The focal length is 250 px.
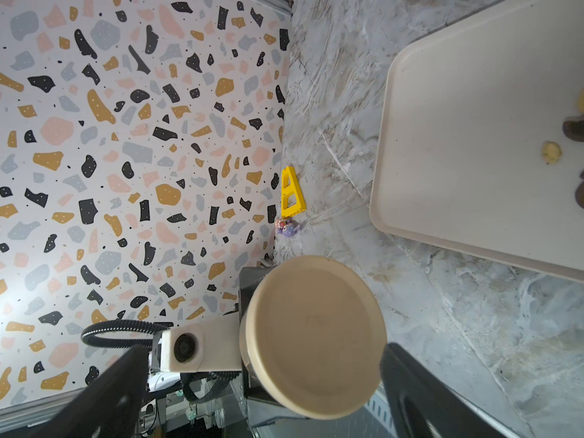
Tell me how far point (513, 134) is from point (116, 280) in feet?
2.610

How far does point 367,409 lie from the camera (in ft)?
1.513

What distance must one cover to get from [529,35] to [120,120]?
0.720 meters

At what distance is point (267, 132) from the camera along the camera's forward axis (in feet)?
2.505

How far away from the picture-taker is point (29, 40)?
0.444 meters

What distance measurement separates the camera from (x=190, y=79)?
0.622m

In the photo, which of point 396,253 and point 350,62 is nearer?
point 396,253

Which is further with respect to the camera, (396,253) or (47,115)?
(47,115)

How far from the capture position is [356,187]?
486 millimetres

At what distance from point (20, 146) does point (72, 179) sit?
4.14 inches

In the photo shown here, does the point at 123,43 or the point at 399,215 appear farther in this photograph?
the point at 123,43

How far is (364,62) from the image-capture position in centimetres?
47.3

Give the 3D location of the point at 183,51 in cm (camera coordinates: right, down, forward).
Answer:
(-28.3, -40.4, 60.2)

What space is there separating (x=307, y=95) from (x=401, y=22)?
243 mm

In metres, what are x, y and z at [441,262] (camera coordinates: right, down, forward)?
(0.203, 0.056, 0.363)

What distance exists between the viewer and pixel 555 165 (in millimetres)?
276

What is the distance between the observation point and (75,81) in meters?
0.495
